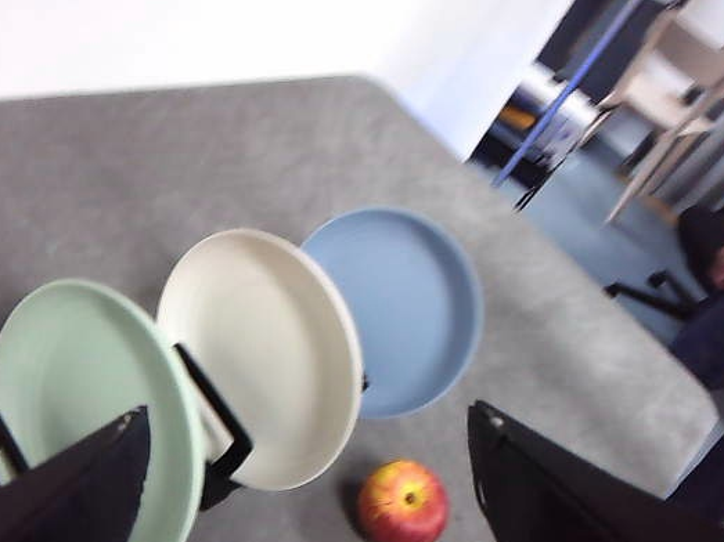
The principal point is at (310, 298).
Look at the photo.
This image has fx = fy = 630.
Please provide the x, y, z coordinates, in centimetres, of the apple in a frame centered at the closed fingertips of the gripper and aligned with the camera (x forward, y left, z up).
39.0, -7.5, -13.4
